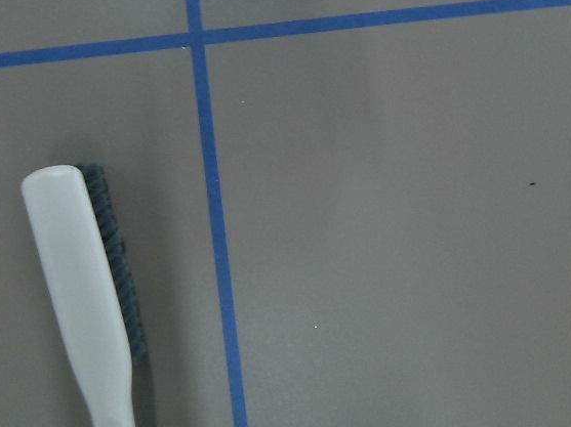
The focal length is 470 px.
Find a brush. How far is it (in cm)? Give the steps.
Position in the image: (78, 238)
Edges: (53, 306), (134, 285)
Span in pixels = √((134 − 53)² + (306 − 285)²) = 84 px
True span ≈ 5.5 cm
Distance = focal length × true span / span in pixels = 470 × 5.5 / 84 = 30.8 cm
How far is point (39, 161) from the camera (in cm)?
34.1
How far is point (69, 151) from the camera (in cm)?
34.1
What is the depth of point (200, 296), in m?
0.342
